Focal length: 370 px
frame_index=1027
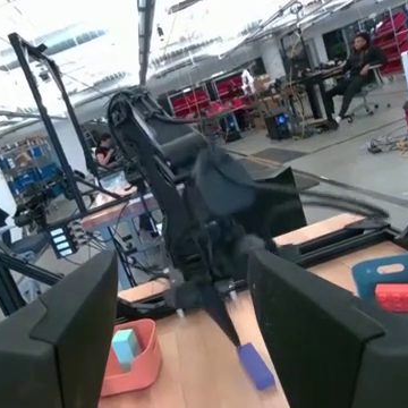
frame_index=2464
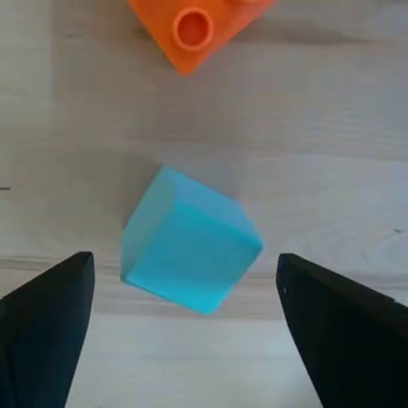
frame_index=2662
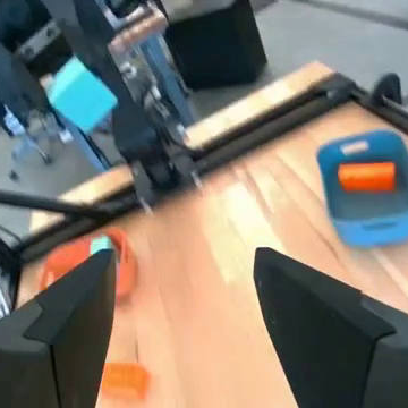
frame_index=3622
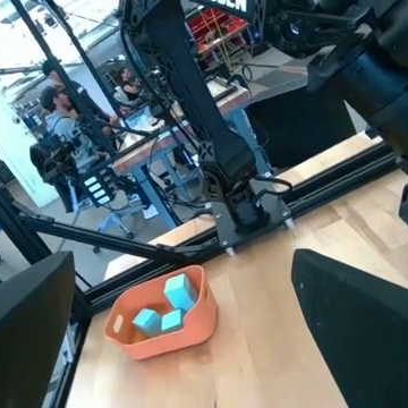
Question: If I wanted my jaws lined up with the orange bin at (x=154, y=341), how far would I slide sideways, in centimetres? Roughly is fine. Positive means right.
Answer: -1

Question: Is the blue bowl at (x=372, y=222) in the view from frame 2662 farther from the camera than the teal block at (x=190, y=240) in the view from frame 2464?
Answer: Yep.

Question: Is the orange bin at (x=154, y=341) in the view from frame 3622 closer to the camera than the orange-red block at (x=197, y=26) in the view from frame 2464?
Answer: Nope.

